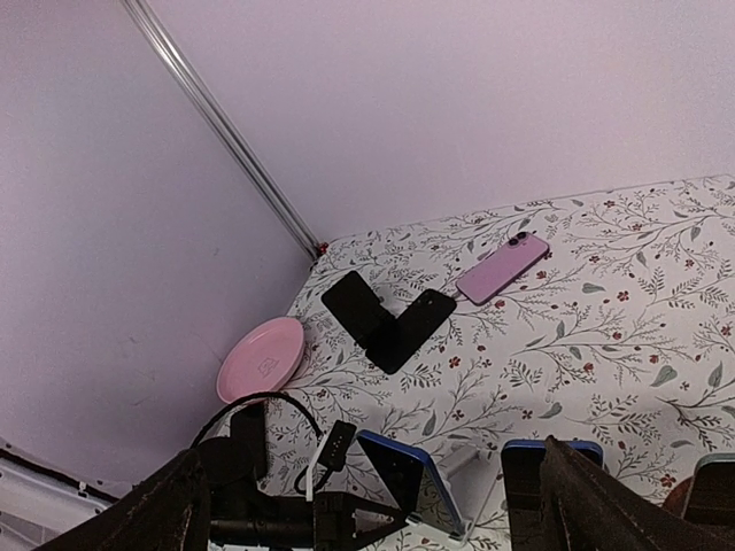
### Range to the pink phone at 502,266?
Its depth is about 560 mm.

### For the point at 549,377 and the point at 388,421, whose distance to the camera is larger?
The point at 388,421, I'd say.

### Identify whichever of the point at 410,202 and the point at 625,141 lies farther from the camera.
The point at 410,202 is farther.

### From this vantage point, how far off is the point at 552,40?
The camera is 438 mm from the point at 552,40.

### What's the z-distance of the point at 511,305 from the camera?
Maybe 509 mm.

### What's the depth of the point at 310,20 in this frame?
That's 545 mm.

